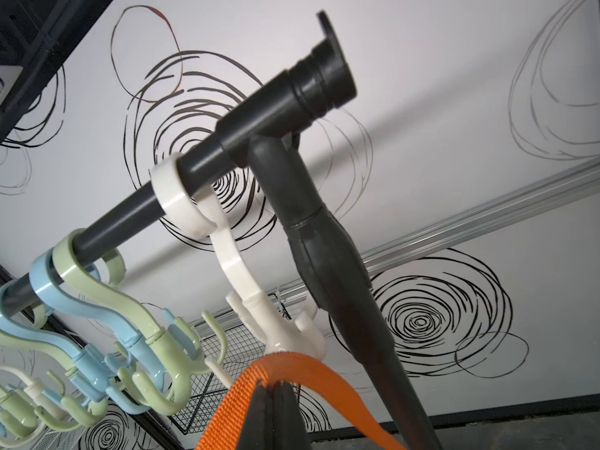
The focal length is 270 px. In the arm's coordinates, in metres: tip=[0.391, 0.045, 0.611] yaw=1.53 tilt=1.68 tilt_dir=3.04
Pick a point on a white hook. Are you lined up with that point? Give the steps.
White hook: at (270, 320)
Spot straight below the gripper: (274, 397)
Error right in the picture ≈ -0.008 m
Error up in the picture ≈ 0.062 m
Picture right, in the arm's axes = (cos(yaw), sin(yaw)) = (cos(1.53), sin(1.53)) = (0.041, 0.999)
Picture up, in the arm's axes = (-sin(yaw), cos(yaw)) = (-0.999, 0.041)
Move = error right × picture right + error up × picture up = -0.008 × (0.041, 0.999) + 0.062 × (-0.999, 0.041) = (-0.062, -0.005) m
Target = tip + move = (0.391, 0.045) + (-0.062, -0.005) = (0.329, 0.040) m
Distance to move = √((-0.062)² + (-0.005)²) = 0.062 m
Lined up (within 0.02 m)? 0.062 ≥ 0.02, so no
